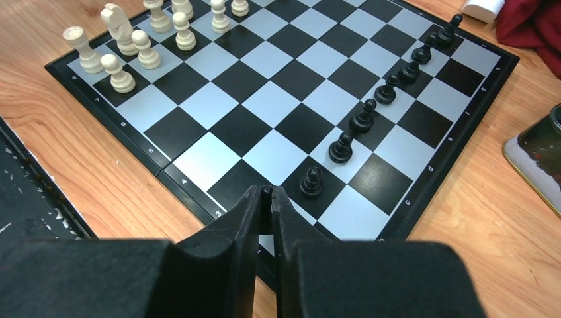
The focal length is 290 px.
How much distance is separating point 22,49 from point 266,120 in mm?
234

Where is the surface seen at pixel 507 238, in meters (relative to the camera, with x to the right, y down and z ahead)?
(0.152, 0.054, 0.187)

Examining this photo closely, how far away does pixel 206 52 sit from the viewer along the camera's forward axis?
234mm

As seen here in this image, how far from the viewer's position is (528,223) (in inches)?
7.58

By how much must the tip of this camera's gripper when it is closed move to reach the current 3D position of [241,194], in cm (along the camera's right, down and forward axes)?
(-1.7, 0.4, 2.8)

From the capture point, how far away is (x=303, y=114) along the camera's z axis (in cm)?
20.7

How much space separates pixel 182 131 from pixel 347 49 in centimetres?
15.2

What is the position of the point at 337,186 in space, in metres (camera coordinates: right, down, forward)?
(0.038, 0.019, 0.182)

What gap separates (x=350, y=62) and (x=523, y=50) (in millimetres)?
185

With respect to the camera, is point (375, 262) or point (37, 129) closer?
point (375, 262)

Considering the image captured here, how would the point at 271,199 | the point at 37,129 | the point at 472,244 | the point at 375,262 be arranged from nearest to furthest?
the point at 375,262 < the point at 271,199 < the point at 472,244 < the point at 37,129

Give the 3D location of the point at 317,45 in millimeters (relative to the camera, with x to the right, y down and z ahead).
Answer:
(33, -95, 242)

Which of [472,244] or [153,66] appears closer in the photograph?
[472,244]

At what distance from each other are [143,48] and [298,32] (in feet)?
0.418

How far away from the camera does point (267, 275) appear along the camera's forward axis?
157 mm

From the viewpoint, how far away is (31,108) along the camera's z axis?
0.222m

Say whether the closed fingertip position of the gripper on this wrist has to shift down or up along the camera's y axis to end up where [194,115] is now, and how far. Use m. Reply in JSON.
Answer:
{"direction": "up", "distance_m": 0.049}

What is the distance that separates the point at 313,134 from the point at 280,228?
0.118 m

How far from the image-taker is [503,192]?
0.203m

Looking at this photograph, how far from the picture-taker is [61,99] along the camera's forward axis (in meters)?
0.227

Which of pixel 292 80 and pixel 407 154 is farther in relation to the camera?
pixel 292 80

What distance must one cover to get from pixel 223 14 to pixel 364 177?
0.173m

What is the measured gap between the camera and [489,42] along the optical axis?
0.279 metres

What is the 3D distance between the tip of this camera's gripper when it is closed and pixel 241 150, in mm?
53

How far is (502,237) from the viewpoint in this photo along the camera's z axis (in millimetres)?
187

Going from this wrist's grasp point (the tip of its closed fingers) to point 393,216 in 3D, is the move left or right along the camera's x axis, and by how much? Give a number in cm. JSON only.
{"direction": "right", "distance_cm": 7.6}

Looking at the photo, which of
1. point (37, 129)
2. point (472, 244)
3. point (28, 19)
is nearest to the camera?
point (472, 244)
